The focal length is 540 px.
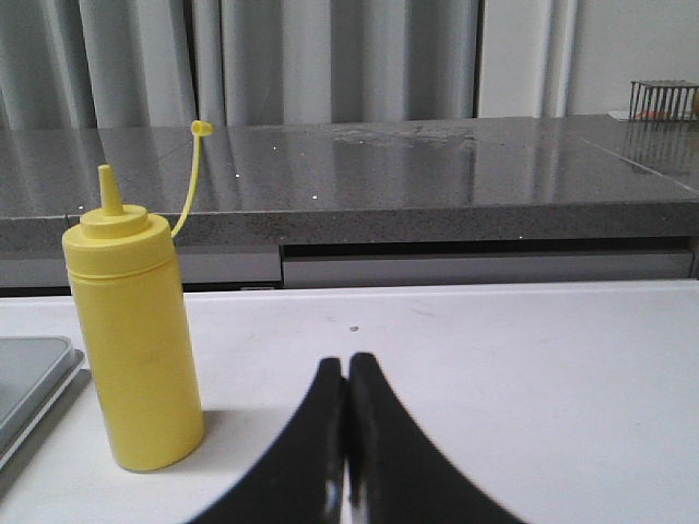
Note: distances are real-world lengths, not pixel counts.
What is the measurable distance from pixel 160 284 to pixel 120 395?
78mm

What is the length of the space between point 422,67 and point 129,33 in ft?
2.04

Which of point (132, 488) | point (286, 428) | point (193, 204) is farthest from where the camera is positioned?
point (193, 204)

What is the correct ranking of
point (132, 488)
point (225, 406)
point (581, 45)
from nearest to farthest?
point (132, 488) → point (225, 406) → point (581, 45)

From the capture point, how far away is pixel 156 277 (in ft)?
1.09

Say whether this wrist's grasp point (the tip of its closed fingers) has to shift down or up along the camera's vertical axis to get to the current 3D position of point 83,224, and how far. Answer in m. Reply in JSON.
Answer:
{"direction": "up", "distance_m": 0.047}

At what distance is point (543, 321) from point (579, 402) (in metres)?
0.12

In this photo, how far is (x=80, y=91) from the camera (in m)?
1.16

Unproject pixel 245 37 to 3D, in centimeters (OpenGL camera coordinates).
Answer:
(-20.8, 43.7, -111.5)

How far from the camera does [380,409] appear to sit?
8.9 centimetres

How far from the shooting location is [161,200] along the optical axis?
2.065 ft

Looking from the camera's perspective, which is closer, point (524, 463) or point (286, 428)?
point (286, 428)

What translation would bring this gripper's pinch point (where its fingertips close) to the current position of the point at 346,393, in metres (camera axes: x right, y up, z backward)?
(-0.003, 0.007, 0.022)

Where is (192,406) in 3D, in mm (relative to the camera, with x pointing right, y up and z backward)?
(-109, -111, -383)

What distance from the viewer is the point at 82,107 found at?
45.98 inches

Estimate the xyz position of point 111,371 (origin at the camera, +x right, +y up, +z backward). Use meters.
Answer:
(-0.148, -0.077, -0.341)

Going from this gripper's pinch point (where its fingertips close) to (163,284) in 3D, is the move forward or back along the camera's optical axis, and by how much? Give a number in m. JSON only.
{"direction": "forward", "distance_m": 0.222}

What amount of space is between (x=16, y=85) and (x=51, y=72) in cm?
7.9

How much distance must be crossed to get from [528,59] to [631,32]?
21.2 centimetres

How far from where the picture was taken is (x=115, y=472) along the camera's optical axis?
36.5cm

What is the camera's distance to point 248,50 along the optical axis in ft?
3.70

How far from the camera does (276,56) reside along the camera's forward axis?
3.843ft

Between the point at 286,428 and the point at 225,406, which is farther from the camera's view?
the point at 225,406

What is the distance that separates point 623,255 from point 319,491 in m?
0.62

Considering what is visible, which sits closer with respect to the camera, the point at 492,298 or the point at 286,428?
the point at 286,428

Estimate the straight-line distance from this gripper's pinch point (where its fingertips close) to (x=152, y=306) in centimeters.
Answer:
25.1

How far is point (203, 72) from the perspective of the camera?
1.13 metres
